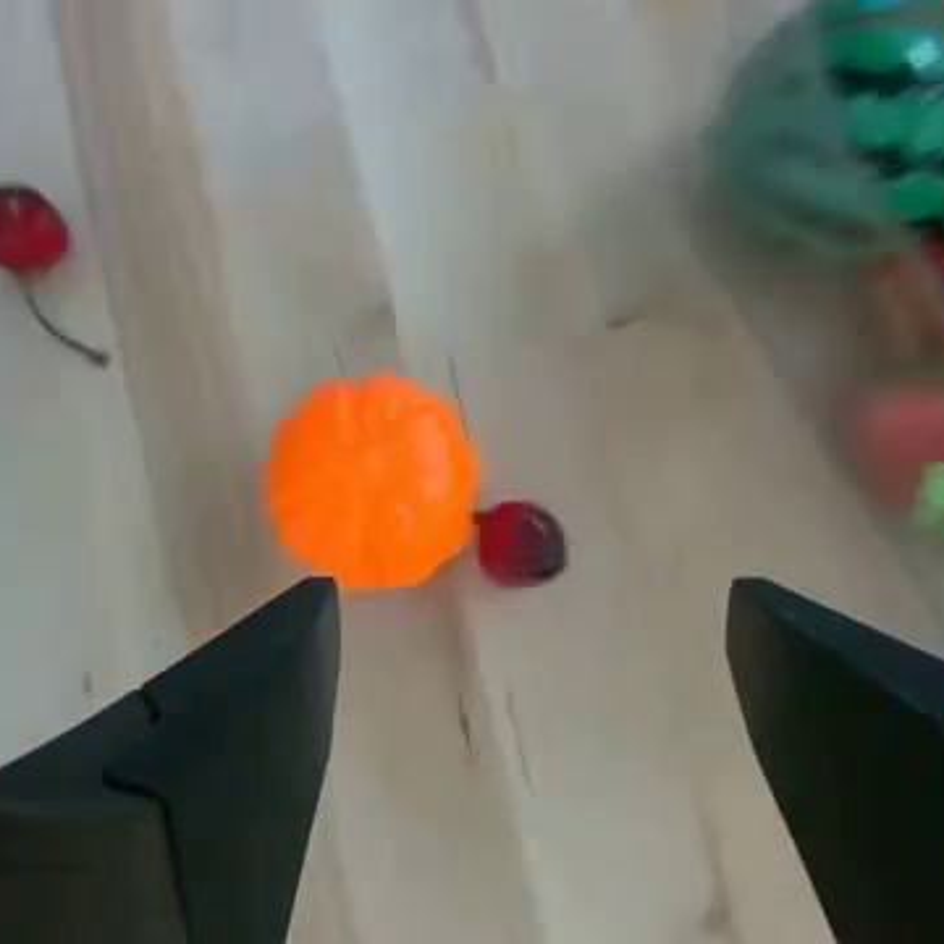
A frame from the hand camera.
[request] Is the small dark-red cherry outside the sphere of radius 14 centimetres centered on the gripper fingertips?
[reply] no
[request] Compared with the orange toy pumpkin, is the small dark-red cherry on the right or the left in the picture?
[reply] right
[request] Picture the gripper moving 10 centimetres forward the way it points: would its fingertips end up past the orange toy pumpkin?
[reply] yes
